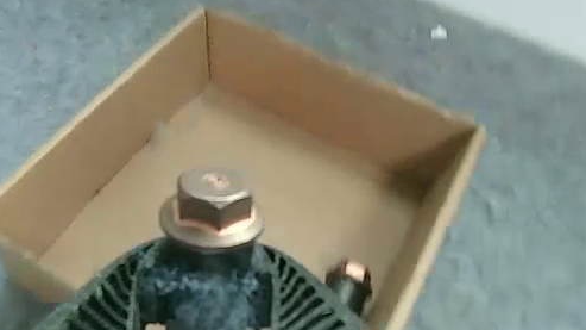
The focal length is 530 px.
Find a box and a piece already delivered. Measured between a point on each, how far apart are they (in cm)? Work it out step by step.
Box: pixel (90, 130), depth ≈ 23.6 cm
Piece already delivered: pixel (348, 276), depth ≈ 22.3 cm
Gap across the image ≈ 12.7 cm
Depth gap = 23.6 - 22.3 = 1.3 cm
Distance = √(gap across the image² + depth gap²) = √(12.7² + 1.3²) = 12.8 cm
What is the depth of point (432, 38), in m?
0.358
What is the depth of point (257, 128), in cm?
29.7
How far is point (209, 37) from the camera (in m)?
0.289
